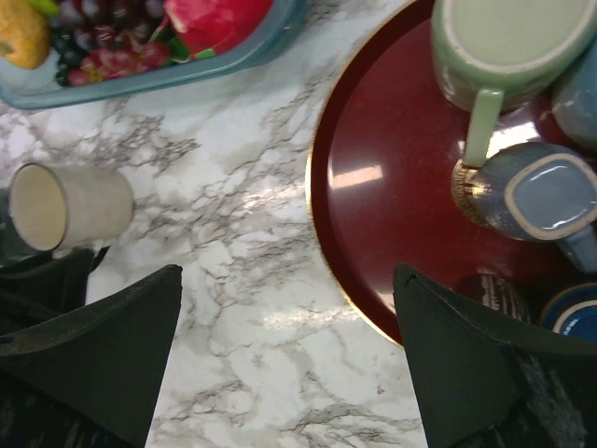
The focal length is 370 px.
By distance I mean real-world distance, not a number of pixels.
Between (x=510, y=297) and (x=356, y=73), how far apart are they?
0.206 meters

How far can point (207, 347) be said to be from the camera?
16.25 inches

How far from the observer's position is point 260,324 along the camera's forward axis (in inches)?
15.05

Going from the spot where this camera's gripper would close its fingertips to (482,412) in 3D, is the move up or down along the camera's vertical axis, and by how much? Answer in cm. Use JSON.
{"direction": "down", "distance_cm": 1.9}

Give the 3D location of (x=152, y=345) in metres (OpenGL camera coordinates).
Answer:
(-0.049, -0.039, -0.119)

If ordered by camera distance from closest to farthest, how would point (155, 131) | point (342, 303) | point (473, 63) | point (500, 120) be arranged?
1. point (473, 63)
2. point (500, 120)
3. point (342, 303)
4. point (155, 131)

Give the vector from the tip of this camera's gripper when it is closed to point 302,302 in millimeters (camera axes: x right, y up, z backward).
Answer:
(8, -56, -212)

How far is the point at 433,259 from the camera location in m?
0.306

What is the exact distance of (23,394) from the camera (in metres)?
0.065

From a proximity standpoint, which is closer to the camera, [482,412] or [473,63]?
[482,412]

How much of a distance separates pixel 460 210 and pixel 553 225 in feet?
0.322

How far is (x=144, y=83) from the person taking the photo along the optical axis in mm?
291

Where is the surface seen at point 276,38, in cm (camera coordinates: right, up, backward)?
(-1.7, 13.1, -25.5)

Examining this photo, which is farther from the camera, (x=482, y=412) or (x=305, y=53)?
(x=305, y=53)

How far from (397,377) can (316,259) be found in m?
0.132

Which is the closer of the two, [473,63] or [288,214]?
[473,63]

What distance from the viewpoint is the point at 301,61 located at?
0.329 metres

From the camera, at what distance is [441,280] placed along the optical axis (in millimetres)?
306

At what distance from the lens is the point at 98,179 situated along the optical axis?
382 millimetres

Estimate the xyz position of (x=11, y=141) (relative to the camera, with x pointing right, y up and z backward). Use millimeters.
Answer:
(-393, 115, -492)

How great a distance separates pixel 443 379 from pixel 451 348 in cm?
1.1

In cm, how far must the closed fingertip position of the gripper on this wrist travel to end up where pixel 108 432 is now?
7.8

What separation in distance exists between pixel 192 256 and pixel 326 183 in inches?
6.94

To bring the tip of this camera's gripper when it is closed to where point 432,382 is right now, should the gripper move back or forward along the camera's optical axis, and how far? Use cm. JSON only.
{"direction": "back", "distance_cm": 4.4}

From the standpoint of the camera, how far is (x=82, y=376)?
82mm

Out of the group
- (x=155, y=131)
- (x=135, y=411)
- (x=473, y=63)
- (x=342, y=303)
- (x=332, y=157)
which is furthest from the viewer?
(x=155, y=131)

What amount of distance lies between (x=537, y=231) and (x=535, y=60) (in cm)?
9.1
